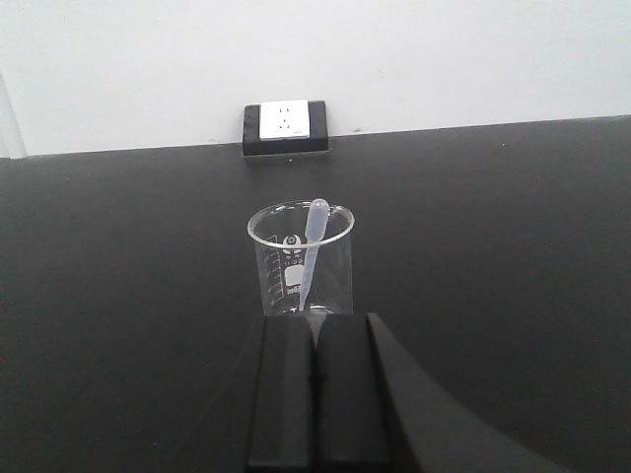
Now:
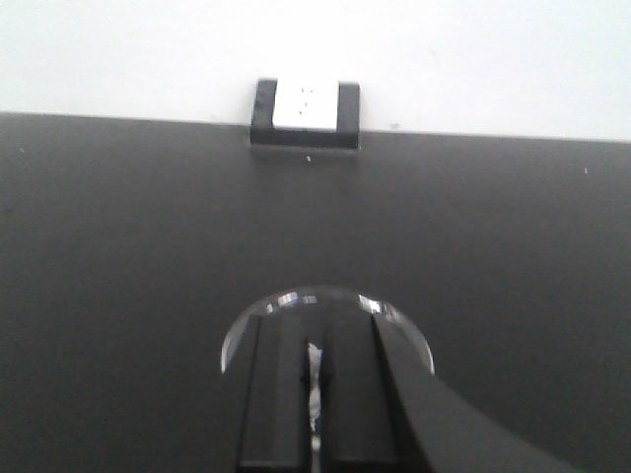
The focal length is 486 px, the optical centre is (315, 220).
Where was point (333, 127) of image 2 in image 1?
[307, 134]
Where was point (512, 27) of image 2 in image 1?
[434, 43]
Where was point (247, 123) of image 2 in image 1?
[239, 141]
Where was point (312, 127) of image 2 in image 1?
[290, 136]
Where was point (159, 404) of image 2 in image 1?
[209, 298]
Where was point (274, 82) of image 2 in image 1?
[257, 106]
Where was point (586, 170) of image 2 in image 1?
[503, 144]
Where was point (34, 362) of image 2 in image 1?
[124, 289]
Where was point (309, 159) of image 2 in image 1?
[290, 161]
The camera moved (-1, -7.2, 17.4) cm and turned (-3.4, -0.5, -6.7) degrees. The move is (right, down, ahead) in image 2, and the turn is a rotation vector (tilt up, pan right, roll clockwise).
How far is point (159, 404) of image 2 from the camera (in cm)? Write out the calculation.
In image 1: (209, 298)
Lens distortion: small
With the camera's turn undone = (209, 298) rotated by (3.4, 0.5, 6.7) degrees = (208, 256)
Parallax in y = 256 − 404 = -148 px
Pixels from centre = 256 − 220 = 36 px
Depth = (focal length × move down − pixels from centre × move ahead) / parallax = (486 × (-7.2) − 36 × 17.4) / (-148) = (-3499.2 − 626.4) / (-148) = -4125.6 / (-148) = 27.9 cm
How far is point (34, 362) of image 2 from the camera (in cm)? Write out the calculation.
In image 1: (124, 289)
Lens distortion: small
With the camera's turn undone = (124, 289) rotated by (3.4, 0.5, 6.7) degrees = (125, 237)
Parallax in y = 237 − 362 = -125 px
Pixels from centre = 237 − 220 = 17 px
Depth = (focal length × move down − pixels from centre × move ahead) / parallax = (486 × (-7.2) − 17 × 17.4) / (-125) = (-3499.2 − 295.8) / (-125) = -3795 / (-125) = 30.4 cm
